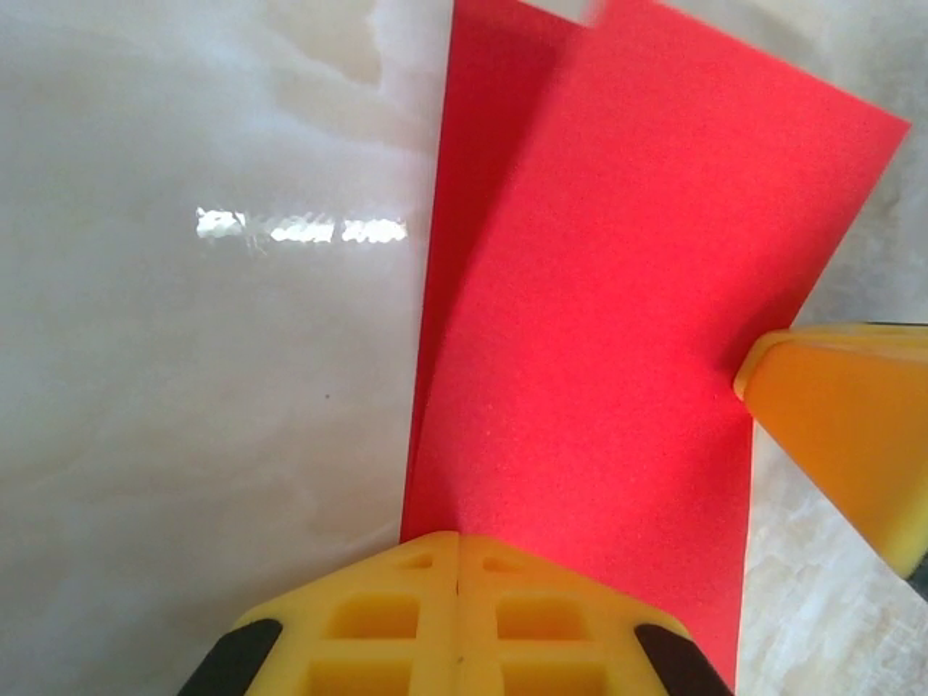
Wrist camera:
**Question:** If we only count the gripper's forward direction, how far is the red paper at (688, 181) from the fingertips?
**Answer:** 3.0 centimeters.

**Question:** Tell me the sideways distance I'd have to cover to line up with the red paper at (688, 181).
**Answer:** Right by 3.8 centimeters.

